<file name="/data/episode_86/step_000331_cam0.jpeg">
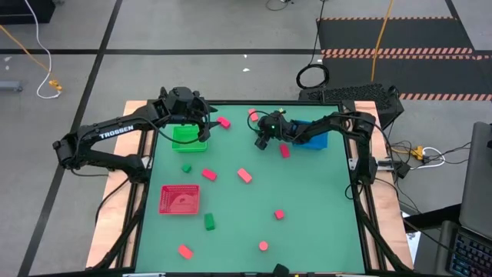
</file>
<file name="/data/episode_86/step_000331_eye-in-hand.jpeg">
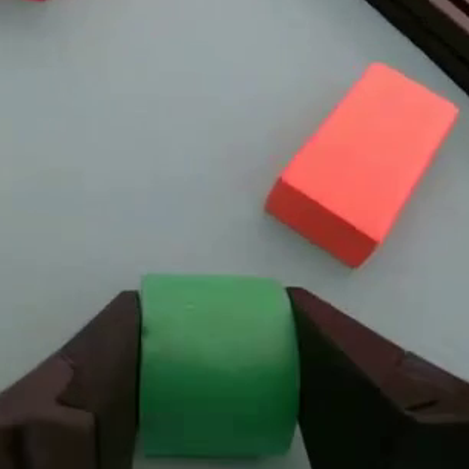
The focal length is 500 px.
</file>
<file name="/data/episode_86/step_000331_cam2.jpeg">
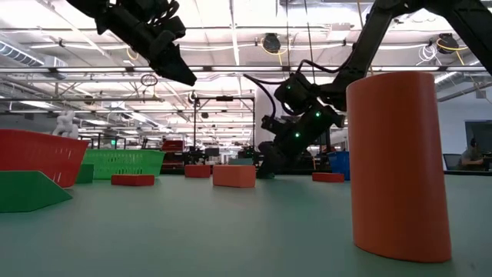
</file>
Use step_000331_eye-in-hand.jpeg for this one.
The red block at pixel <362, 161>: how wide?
Looks like 28mm.
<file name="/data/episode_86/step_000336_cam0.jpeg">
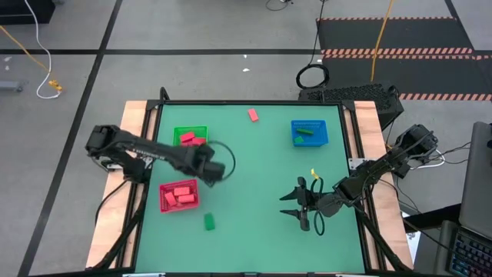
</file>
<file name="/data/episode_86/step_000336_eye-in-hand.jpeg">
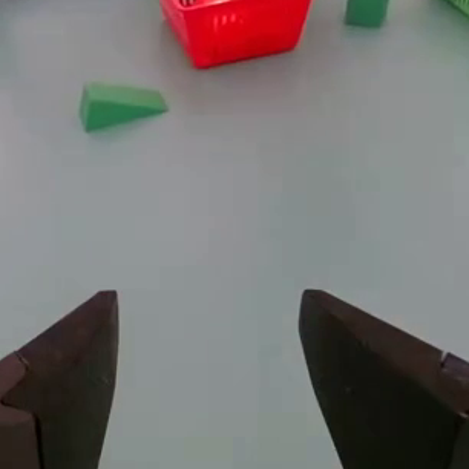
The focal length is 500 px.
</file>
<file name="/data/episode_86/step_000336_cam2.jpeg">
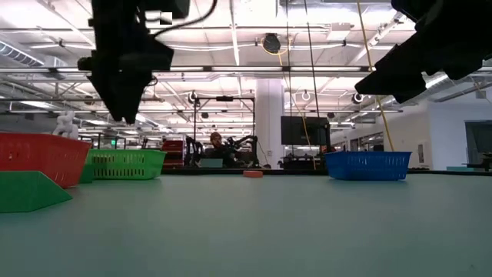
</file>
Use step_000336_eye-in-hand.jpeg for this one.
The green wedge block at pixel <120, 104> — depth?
352mm or so.
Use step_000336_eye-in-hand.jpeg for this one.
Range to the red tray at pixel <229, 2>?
362mm.
